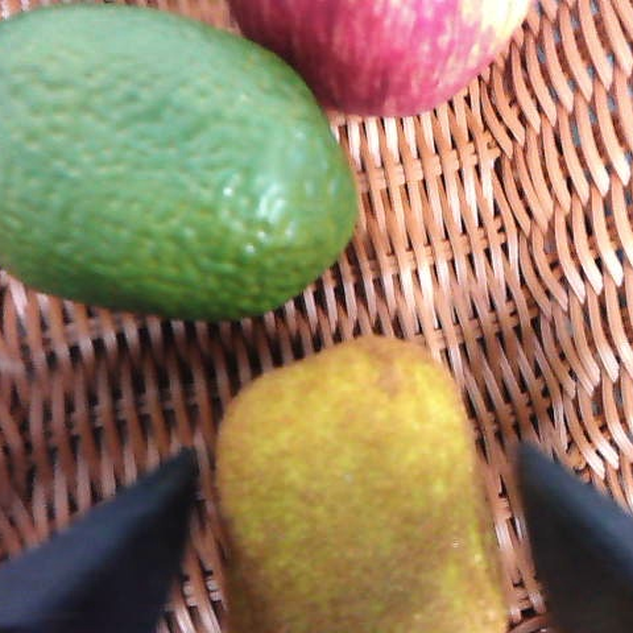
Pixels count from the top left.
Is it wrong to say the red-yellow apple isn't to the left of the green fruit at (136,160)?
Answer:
no
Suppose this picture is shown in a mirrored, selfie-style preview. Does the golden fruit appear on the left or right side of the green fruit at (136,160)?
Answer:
left
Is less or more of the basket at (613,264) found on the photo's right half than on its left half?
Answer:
more
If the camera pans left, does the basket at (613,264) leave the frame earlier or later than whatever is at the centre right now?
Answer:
earlier
